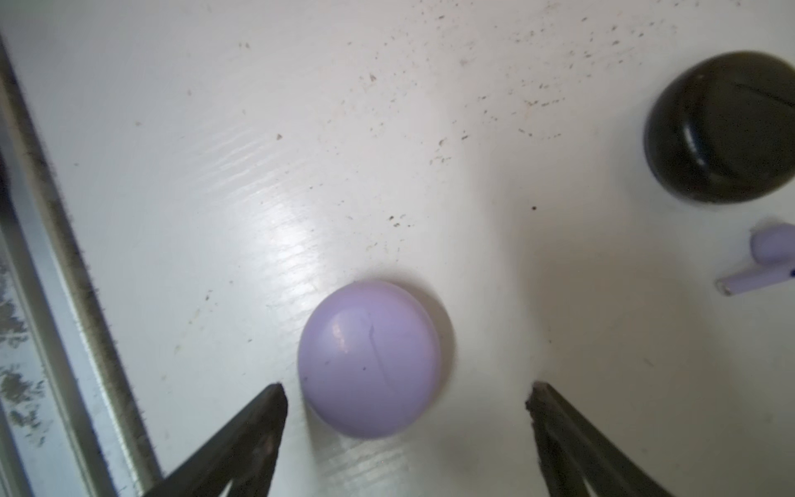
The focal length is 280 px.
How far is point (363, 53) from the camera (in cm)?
11.4
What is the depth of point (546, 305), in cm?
11.0
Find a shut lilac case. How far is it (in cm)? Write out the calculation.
Pixel: (372, 359)
Edge pixels: (299, 375), (440, 344)
Size in pixels = √((440 - 299)² + (375 - 344)²) = 144 px
Real size ≈ 4.7 cm
Depth = focal length · real size / size in pixels = 280 · 4.7 / 144 = 9.1 cm
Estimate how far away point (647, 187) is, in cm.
11.1
